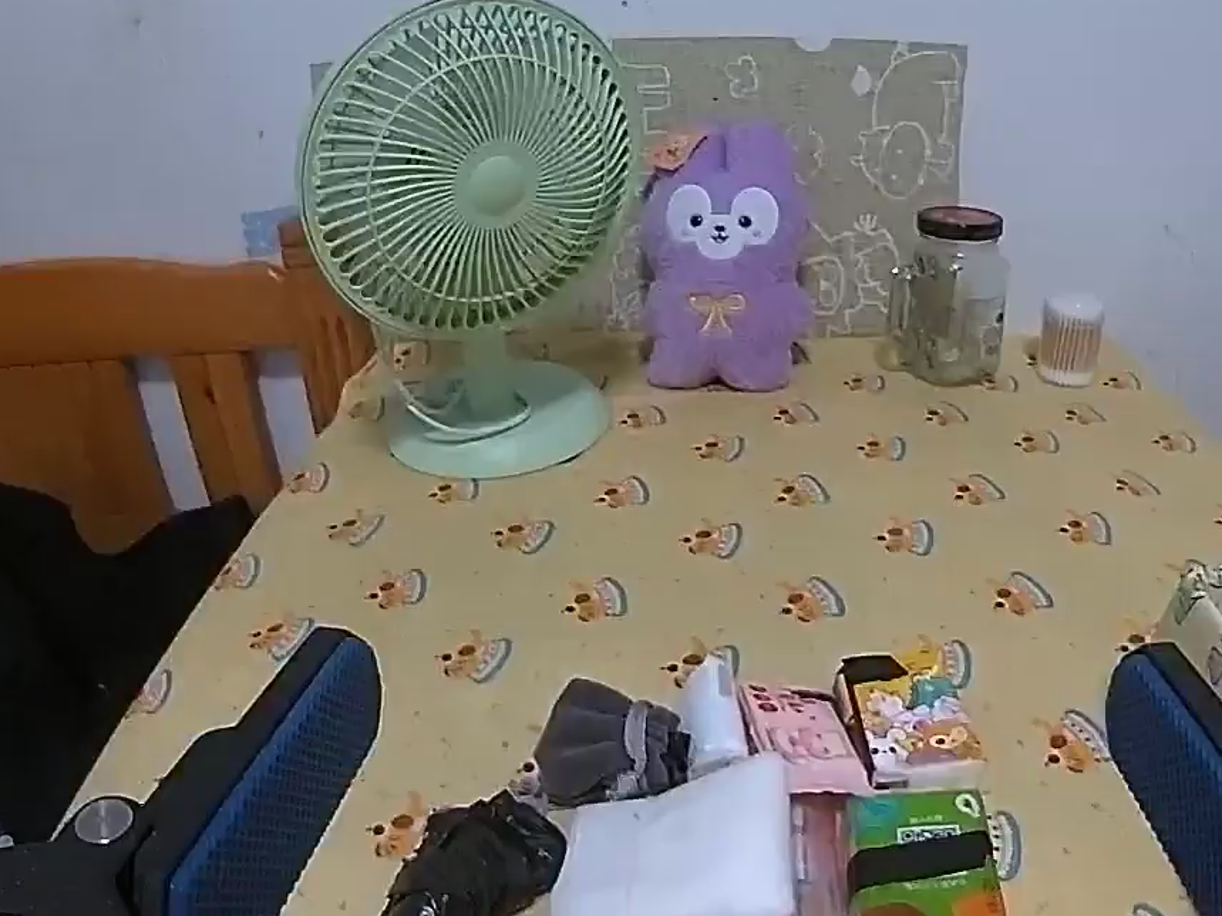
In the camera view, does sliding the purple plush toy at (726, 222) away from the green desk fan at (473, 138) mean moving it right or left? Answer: Right.
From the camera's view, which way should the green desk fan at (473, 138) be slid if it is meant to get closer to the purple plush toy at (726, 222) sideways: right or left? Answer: Right.
